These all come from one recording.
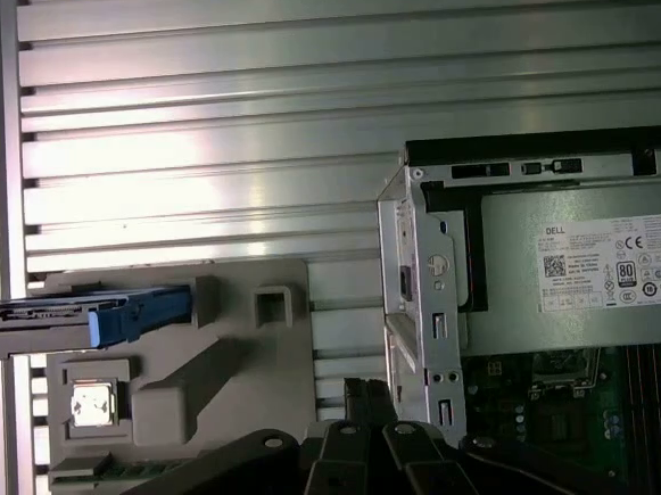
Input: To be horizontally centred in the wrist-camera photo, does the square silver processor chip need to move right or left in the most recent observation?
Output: right
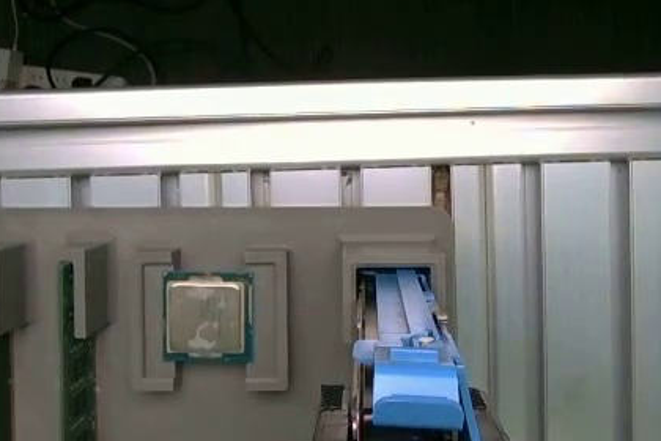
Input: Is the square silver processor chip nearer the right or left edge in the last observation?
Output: left
